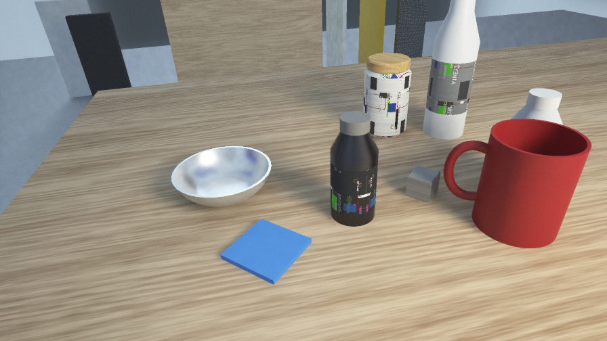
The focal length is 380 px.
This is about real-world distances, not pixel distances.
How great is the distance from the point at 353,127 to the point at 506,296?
0.649 feet

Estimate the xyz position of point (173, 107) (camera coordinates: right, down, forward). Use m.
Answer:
(-0.253, -0.124, 0.744)

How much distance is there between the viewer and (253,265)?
362 millimetres

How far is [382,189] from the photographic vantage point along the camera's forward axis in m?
0.47

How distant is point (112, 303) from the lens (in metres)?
0.34

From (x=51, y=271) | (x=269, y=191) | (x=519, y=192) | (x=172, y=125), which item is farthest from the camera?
(x=172, y=125)

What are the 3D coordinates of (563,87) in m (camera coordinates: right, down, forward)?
(0.504, -0.161, 0.739)

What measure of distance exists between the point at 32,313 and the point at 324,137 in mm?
419

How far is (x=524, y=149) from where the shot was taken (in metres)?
0.40

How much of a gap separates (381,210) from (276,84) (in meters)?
0.48

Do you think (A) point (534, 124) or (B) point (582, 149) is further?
(A) point (534, 124)

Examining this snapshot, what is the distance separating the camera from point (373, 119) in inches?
22.67

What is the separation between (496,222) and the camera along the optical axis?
14.80 inches

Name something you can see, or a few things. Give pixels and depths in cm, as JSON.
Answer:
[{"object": "tile", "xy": [266, 250], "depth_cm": 37.9}, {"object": "bowl", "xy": [221, 175], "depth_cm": 50.6}, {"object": "bottle", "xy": [353, 171], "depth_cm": 37.7}, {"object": "jar", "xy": [387, 93], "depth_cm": 54.7}]

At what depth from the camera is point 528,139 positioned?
0.40 meters

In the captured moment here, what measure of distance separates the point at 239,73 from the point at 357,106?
0.99 metres

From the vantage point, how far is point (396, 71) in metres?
0.53

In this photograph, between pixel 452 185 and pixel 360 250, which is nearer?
pixel 360 250
